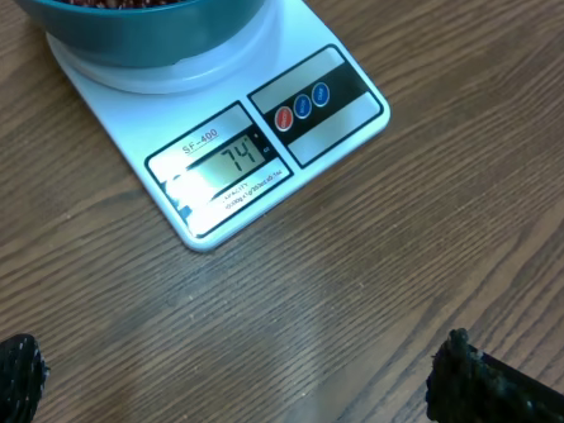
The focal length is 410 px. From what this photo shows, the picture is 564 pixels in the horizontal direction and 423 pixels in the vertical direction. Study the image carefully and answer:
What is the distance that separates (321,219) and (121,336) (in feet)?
0.436

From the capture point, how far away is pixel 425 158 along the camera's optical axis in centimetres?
27.3

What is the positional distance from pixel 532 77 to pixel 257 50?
0.196m

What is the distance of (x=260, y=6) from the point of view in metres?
0.226

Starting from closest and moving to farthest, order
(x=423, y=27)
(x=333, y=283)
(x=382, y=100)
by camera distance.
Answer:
(x=333, y=283), (x=382, y=100), (x=423, y=27)

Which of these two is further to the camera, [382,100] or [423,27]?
[423,27]

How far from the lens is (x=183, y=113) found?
0.783 feet

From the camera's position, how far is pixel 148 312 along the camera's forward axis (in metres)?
0.224

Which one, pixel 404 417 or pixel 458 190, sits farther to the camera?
pixel 458 190

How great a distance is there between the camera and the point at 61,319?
0.711ft

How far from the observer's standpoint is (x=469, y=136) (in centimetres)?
28.2

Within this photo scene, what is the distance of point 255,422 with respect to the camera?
21.5 cm

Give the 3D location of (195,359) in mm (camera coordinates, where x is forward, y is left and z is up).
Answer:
(220, 47, -81)

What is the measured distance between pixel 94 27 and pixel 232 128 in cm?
9.3

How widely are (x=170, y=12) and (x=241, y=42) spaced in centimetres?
7.7

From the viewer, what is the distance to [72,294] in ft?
0.726

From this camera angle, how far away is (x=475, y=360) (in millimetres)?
87

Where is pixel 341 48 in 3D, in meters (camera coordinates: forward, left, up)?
(0.265, -0.037, 0.103)

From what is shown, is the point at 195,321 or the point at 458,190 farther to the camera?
the point at 458,190

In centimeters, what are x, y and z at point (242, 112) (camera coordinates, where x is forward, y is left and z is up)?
(24.4, 2.4, 5.9)

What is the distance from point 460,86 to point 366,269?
147 millimetres

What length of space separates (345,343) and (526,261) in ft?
0.405

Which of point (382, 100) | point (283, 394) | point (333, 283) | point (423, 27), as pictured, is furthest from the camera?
point (423, 27)
